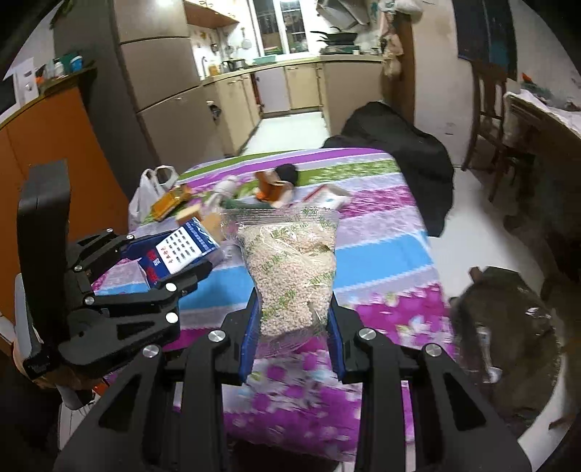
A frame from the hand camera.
Find the distance between the surface at (140,213) and the camera. (in cm) Round it.

66 cm

Tell me how far into the scene the surface at (454,210) sits, measured from the camera. (in cm) Round it.

100 cm

How far away from the viewer does the surface at (225,345) sit? (in cm) Round it.

7 cm

Straight-line distance, the surface at (454,210) to the surface at (257,53)? (in cm) Round it.

323 cm

How far back is the surface at (257,53) relative to the surface at (201,69), as seen by the camera? (in cm) Round it.

60 cm

Next, the distance between the surface at (140,213) and the surface at (201,69). (in cm) Round it.

219 cm

How much distance separates the camera from the surface at (190,139)? (in cm) Round it.

99 cm

